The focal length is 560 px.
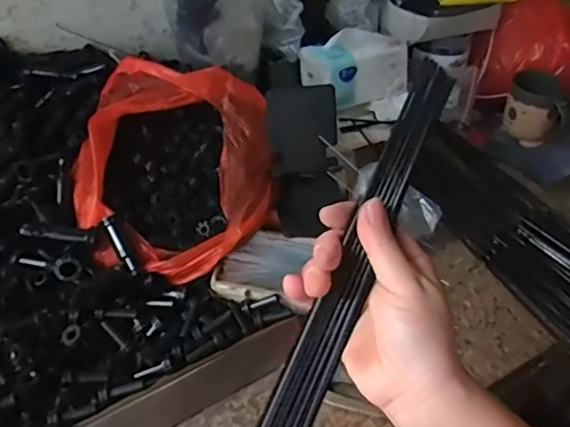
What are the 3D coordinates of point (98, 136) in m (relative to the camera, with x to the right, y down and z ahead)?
(-0.208, -0.088, 0.634)

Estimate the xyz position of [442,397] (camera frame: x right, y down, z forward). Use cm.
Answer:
(8.2, 9.5, 29.8)

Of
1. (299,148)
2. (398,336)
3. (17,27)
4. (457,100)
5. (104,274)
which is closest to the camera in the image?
(398,336)

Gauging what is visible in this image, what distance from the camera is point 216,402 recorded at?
0.534 m

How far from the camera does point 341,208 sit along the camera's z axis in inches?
13.17

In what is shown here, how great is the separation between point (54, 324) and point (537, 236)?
0.519m

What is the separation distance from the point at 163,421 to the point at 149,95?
367mm

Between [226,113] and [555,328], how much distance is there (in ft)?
1.395

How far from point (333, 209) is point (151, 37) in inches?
25.33

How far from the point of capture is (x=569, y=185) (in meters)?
1.005

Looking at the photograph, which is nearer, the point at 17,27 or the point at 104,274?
the point at 104,274

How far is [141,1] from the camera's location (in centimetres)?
82.6

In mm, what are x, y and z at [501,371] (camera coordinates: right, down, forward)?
(212, 153, 554)

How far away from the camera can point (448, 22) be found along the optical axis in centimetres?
87.0

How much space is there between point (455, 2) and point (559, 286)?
0.497 m

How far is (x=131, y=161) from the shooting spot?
66.0 centimetres

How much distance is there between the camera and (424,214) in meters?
0.659

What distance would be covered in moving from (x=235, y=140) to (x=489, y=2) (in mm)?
526

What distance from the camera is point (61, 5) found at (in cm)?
77.5

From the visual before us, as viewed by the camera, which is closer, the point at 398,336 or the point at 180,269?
the point at 398,336

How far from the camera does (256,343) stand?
22.01 inches

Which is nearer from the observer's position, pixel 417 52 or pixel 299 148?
pixel 299 148

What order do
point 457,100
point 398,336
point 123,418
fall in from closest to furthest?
point 398,336 → point 123,418 → point 457,100
